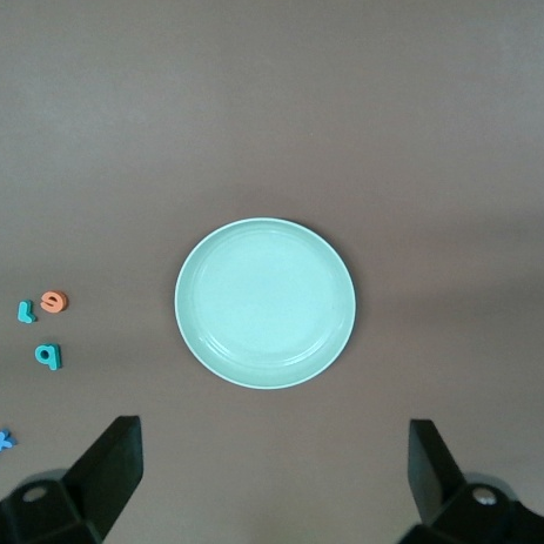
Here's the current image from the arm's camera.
Depth-wise, along the approach, the blue plate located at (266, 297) lies in front of the fingers by 357 mm.
The off-center distance of the blue plate from the gripper centerline is 36 mm to the left.
